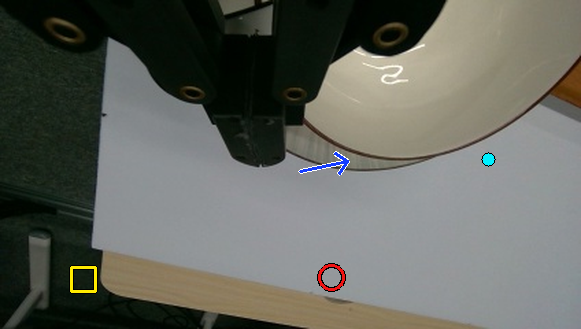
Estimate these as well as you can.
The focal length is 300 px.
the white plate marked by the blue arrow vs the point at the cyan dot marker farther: The point at the cyan dot marker
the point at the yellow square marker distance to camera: 1.254m
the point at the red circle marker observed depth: 0.270m
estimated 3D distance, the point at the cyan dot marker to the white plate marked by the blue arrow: 0.118m
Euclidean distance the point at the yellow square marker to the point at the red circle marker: 1.405m
